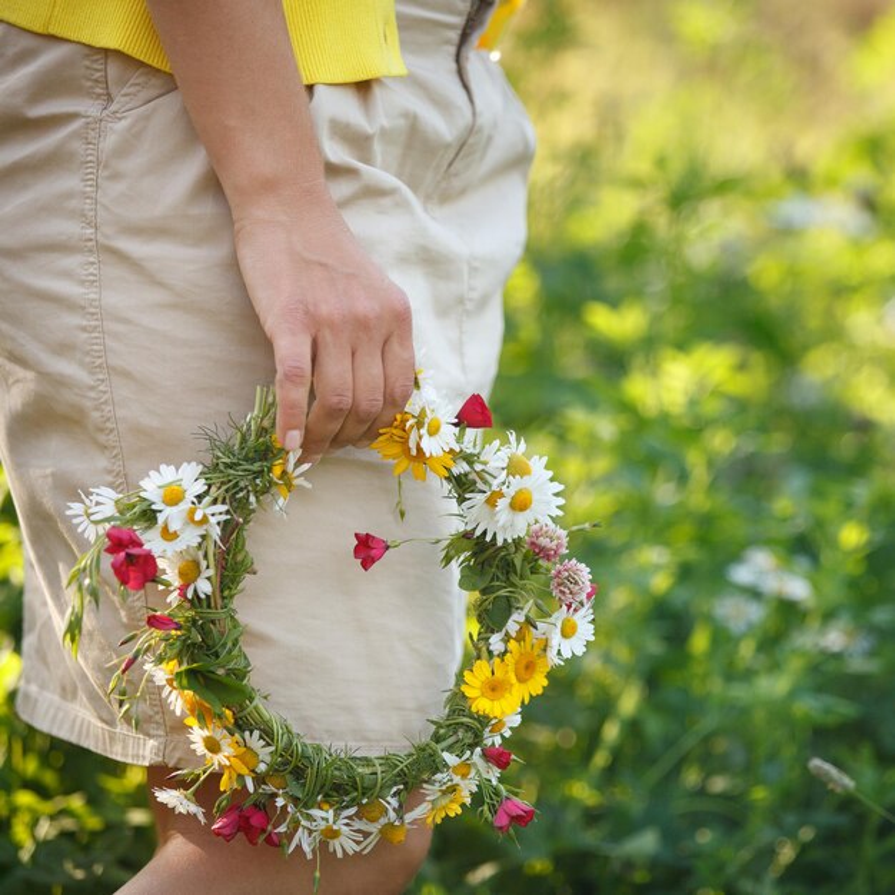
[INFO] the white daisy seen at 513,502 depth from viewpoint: 95.7 centimeters
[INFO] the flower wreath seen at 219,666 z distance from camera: 90.4 centimeters
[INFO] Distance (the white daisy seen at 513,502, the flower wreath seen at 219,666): 17.4 centimeters
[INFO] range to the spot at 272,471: 90.9 centimeters
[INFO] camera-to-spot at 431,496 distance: 98.5 centimeters
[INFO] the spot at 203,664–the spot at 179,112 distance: 27.5 centimeters
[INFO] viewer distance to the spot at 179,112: 92.9 centimeters
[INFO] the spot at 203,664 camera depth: 89.7 centimeters
